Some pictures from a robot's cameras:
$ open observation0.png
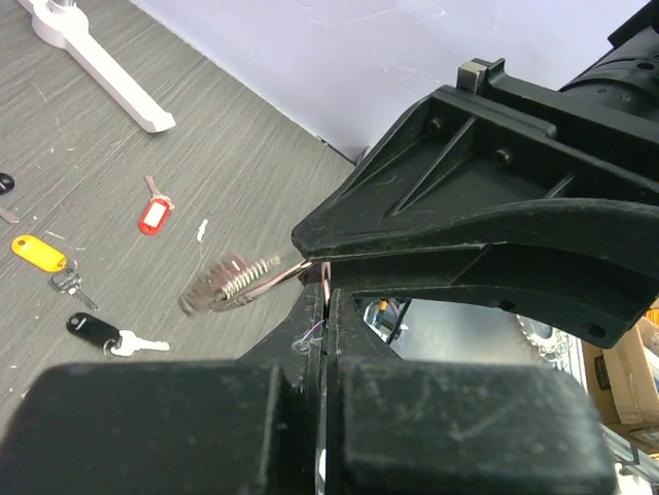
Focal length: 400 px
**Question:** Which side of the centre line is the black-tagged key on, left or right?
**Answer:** left

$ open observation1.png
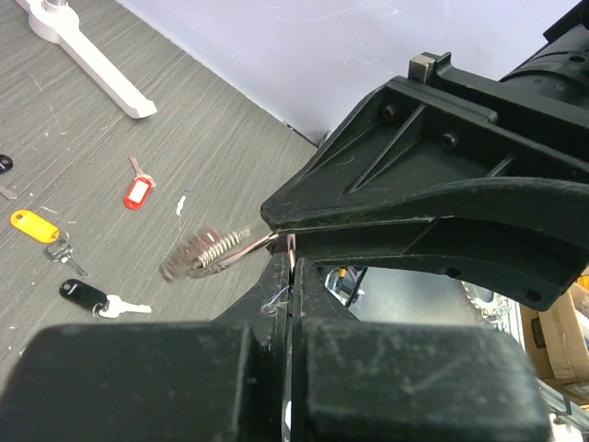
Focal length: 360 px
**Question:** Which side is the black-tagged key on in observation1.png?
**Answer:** left

